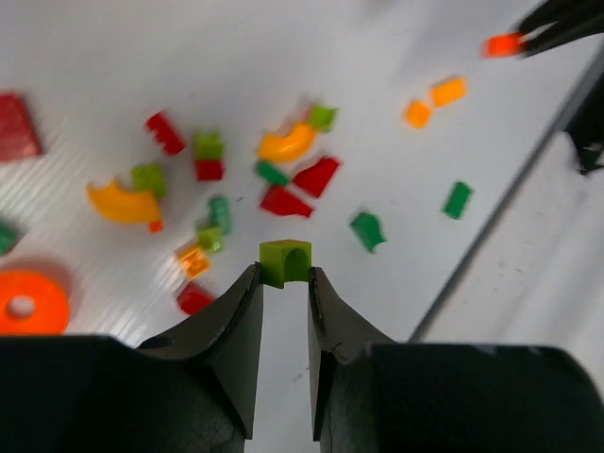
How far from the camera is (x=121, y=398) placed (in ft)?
0.100

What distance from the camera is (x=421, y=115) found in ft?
0.981

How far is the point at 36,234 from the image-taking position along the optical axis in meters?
0.200

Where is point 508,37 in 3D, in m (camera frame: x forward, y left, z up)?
(0.176, -0.100, 0.092)

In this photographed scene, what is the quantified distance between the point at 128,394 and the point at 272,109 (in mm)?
239

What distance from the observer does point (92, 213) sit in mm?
211

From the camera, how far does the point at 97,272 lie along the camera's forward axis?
0.217 m

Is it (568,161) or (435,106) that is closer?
(435,106)

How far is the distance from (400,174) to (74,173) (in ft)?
0.777

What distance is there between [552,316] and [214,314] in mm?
546

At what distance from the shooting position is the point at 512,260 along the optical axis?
1.308 feet

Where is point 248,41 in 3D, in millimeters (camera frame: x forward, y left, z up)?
(235, 33, 120)

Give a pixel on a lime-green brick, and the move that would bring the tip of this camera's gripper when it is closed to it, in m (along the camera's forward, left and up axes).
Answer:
(284, 260), offset (-0.017, 0.000, 0.007)

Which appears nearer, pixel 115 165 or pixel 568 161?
pixel 115 165

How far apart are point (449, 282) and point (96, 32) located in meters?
0.348

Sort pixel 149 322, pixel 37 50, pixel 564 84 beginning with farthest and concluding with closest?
pixel 564 84 > pixel 149 322 > pixel 37 50

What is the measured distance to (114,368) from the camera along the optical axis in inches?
1.31

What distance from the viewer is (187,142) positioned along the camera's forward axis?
22.8cm
